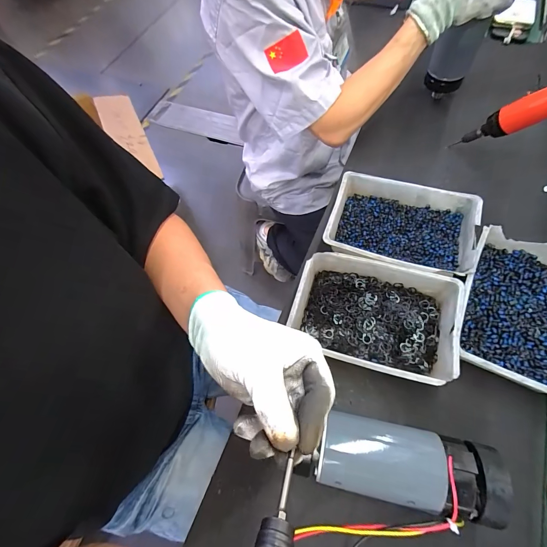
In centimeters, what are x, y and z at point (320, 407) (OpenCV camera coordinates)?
(3.2, 9.1, 20.4)

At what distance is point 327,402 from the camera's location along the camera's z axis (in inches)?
8.19

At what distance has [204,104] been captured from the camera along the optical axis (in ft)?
7.57

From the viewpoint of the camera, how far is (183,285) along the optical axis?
320 mm

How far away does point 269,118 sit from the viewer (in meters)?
0.53

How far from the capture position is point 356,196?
1.654ft

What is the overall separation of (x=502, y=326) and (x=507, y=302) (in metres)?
0.04

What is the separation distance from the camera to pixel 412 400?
378mm

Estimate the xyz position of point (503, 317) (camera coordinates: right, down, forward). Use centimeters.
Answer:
(31.4, 6.0, 40.5)

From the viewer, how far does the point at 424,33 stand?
0.43 meters

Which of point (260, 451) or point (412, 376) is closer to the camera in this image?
point (260, 451)

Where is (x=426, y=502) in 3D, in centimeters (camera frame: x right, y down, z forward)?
(14.8, 22.1, 29.1)

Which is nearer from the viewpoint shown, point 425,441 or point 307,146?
point 425,441

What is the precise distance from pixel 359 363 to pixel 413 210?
0.912 ft

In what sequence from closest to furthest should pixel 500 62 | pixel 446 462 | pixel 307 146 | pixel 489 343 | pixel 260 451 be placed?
pixel 260 451 → pixel 446 462 → pixel 489 343 → pixel 307 146 → pixel 500 62

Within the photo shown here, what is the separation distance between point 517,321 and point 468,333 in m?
0.07

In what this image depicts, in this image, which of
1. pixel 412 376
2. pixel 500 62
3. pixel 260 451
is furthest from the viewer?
pixel 500 62

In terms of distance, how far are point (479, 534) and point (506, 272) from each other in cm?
32.5

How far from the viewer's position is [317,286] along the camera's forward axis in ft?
1.45

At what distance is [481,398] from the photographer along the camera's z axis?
1.225 feet

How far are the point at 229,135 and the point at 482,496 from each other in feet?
5.96

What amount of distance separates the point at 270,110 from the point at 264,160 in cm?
19.8

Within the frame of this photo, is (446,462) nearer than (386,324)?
Yes
